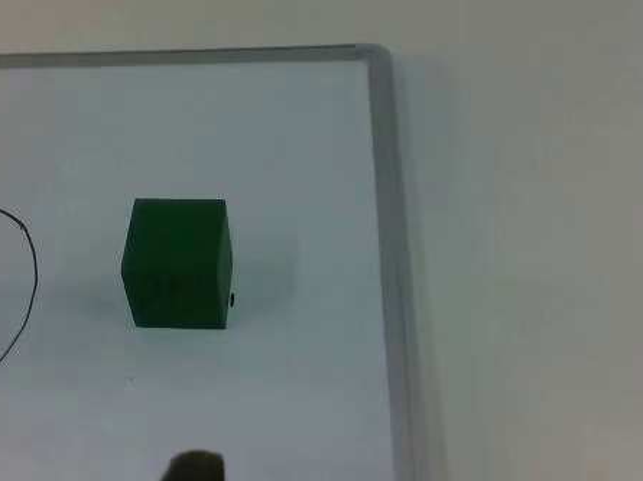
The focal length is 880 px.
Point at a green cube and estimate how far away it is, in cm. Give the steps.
Position in the image: (178, 262)
Edge pixels: (177, 200), (177, 327)
Size in the image = 327 - 200 = 127 px
True size ~ 6.7 cm
Distance = focal length * true size / size in the image = 880 * 6.7 / 127 = 46.4 cm
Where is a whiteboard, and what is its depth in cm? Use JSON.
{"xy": [26, 471], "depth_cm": 42.1}
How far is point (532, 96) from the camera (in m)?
0.573
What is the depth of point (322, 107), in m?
0.575
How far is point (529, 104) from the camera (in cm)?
56.8
